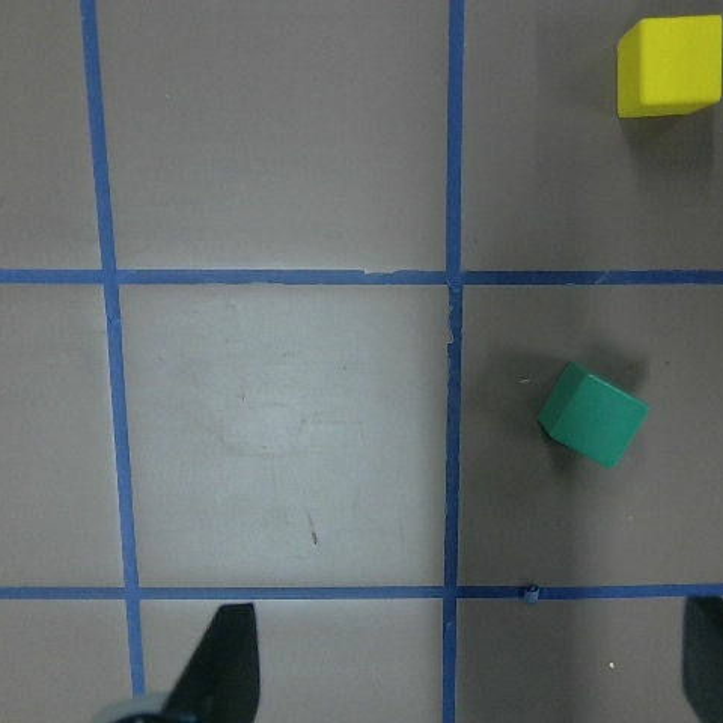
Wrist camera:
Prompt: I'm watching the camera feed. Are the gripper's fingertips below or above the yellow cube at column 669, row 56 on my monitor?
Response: below

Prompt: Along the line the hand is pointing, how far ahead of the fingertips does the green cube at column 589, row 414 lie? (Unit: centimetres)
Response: 29.4

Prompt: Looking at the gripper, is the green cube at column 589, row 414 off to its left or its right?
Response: right

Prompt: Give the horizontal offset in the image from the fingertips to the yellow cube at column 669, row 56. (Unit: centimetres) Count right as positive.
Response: 14.0

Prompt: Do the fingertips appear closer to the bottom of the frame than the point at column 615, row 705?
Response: no

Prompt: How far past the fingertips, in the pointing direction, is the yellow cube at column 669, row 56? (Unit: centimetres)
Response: 28.2

